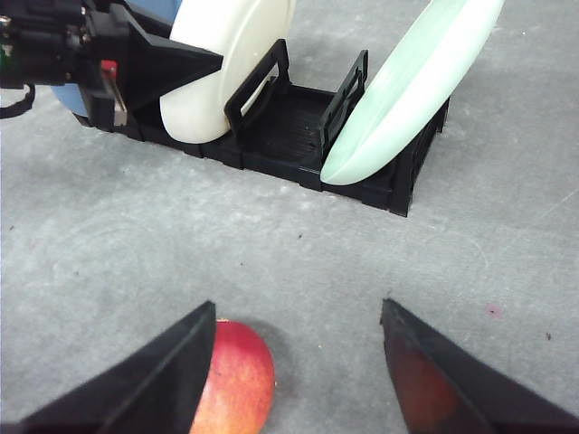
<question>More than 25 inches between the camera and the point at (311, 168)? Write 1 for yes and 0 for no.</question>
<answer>0</answer>
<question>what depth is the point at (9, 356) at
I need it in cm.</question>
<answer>33.2 centimeters</answer>
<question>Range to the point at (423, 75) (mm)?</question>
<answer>224 millimeters</answer>
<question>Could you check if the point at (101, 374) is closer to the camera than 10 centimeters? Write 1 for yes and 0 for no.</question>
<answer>1</answer>
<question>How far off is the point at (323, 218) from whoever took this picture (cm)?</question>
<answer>36.3 centimeters</answer>
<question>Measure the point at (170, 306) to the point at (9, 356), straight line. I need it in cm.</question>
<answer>13.6 centimeters</answer>
